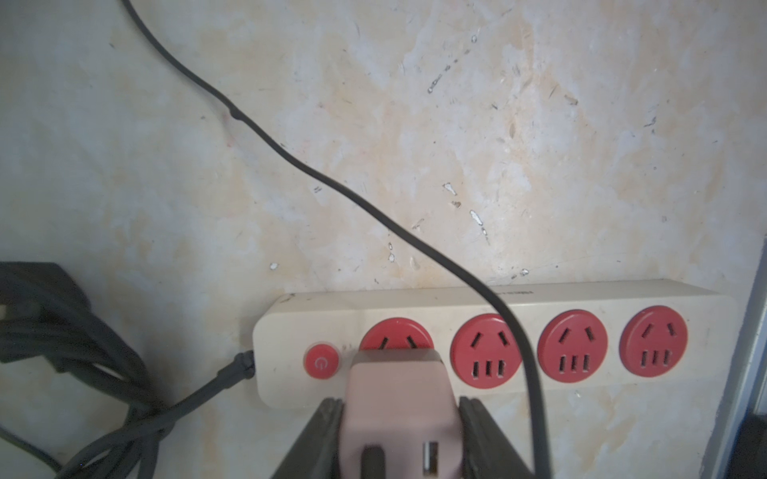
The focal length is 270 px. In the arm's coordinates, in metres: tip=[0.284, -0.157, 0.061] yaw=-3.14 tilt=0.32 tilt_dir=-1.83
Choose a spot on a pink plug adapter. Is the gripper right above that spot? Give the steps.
Pink plug adapter: at (399, 398)
Spot straight below the gripper: (391, 403)
Error right in the image ≈ 0.001 m
Error up in the image ≈ 0.010 m
Image right, in the arm's axes = (cos(yaw), sin(yaw)) = (cos(-3.14), sin(-3.14)) = (-1.000, -0.002)
Image up, in the arm's axes = (-sin(yaw), cos(yaw)) = (0.002, -1.000)
Move = error right × image right + error up × image up = 0.001 × (-1.000, -0.002) + 0.010 × (0.002, -1.000) = (-0.001, -0.010) m
New position = tip + move = (0.284, -0.157) + (-0.001, -0.010) = (0.283, -0.167) m
Length of the move = √((-0.001)² + (-0.010)²) = 0.010 m
Lined up (within 0.02 m)? 0.010 < 0.02, so yes
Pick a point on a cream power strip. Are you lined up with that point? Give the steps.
Cream power strip: at (580, 301)
Spot straight below the gripper: (391, 403)
Error right in the image ≈ 0.093 m
Error up in the image ≈ 0.023 m
Image right, in the arm's axes = (cos(yaw), sin(yaw)) = (cos(-3.14), sin(-3.14)) = (-1.000, -0.002)
Image up, in the arm's axes = (-sin(yaw), cos(yaw)) = (0.002, -1.000)
Move = error right × image right + error up × image up = 0.093 × (-1.000, -0.002) + 0.023 × (0.002, -1.000) = (-0.093, -0.023) m
New position = tip + move = (0.284, -0.157) + (-0.093, -0.023) = (0.191, -0.180) m
Length of the move = √((-0.093)² + (-0.023)²) = 0.096 m
Lined up (within 0.02 m)? 0.096 ≥ 0.02, so no
